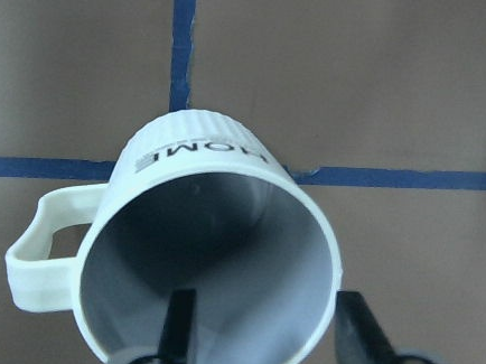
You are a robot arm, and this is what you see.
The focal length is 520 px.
Input: can u tell if the cup at <201, 212> is left or right of gripper
Output: left
Input: How far away does the cup at <201, 212> sit from the point where this was shot? A rough figure will do.
Output: 253 mm
